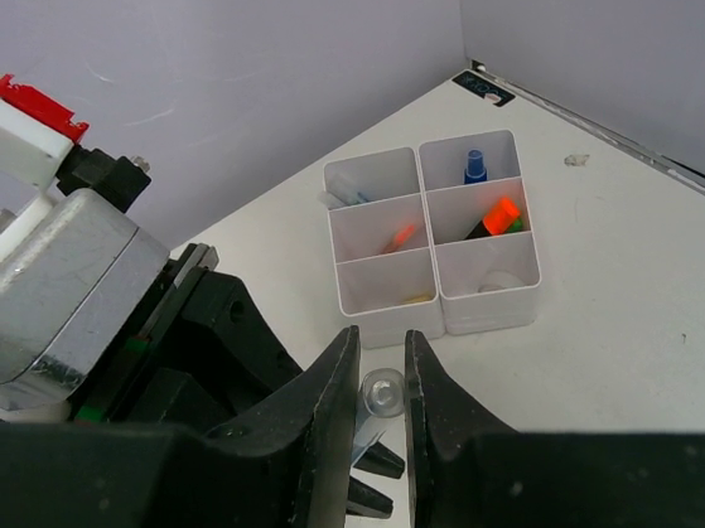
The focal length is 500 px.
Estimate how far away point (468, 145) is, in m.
0.481
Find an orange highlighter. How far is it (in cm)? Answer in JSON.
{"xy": [503, 213], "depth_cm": 46.3}
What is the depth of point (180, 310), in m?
0.149
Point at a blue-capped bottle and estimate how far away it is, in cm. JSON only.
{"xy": [476, 166], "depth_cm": 46.8}
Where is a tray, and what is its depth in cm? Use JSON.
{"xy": [435, 309], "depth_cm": 44.8}
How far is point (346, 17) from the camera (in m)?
0.660
